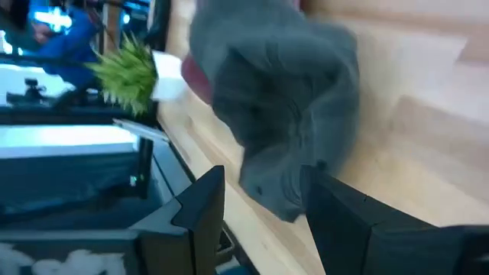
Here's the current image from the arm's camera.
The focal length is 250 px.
[request] To correct an aim that landed on the small green plant near x=126, y=69 when the dark grey cap near x=283, y=114 was the target, which way in the image should it move, left or right?
[reply] right
[request] If pixels are streamed from the bottom row upward, does the dark grey cap near x=283, y=114 arrive before the small green plant near x=126, y=69?
[reply] yes
[request] Which way does the small green plant near x=126, y=69 slide in the picture if it's pulled away from the dark grey cap near x=283, y=114, right or left?
[reply] left
[request] If the photo is cropped starting at the lower edge, would the dark grey cap near x=283, y=114 be removed before the small green plant near x=126, y=69?
[reply] yes
